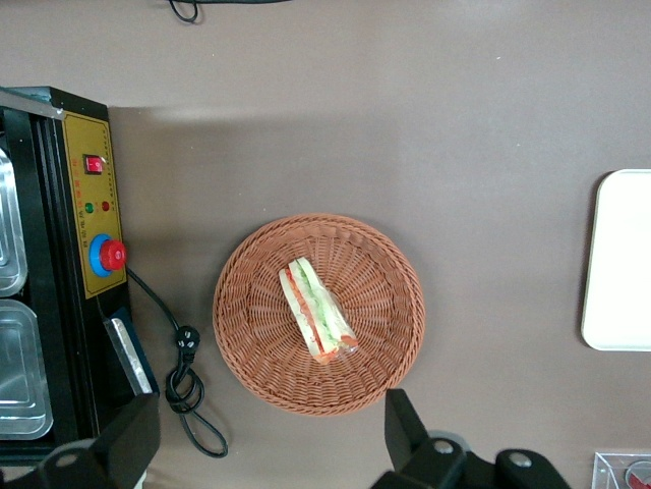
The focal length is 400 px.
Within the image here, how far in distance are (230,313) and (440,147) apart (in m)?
0.38

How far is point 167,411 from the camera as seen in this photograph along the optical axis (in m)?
0.63

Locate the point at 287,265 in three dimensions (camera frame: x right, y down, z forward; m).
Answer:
(-0.060, 0.023, 0.575)

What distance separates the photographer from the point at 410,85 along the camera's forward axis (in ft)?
1.79

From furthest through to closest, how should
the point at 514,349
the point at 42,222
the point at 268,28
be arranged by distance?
1. the point at 514,349
2. the point at 268,28
3. the point at 42,222

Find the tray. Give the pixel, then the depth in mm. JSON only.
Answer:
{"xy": [620, 261], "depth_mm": 572}

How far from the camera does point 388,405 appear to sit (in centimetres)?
14.4

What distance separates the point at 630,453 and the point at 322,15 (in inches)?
31.43

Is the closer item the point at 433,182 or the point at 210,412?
the point at 433,182

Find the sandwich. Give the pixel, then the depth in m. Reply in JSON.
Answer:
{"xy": [317, 323], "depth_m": 0.492}

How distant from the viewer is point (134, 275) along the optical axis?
1.931 feet

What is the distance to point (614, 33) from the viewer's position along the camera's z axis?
0.53m

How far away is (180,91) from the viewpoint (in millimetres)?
559

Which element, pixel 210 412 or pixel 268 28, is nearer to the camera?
pixel 268 28

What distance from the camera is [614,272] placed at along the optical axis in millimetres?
575

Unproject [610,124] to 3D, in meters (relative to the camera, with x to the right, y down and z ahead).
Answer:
(0.393, -0.174, 0.545)

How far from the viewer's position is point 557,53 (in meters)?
0.53

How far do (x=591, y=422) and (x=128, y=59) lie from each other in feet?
2.87

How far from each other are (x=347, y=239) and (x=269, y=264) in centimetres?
11.9
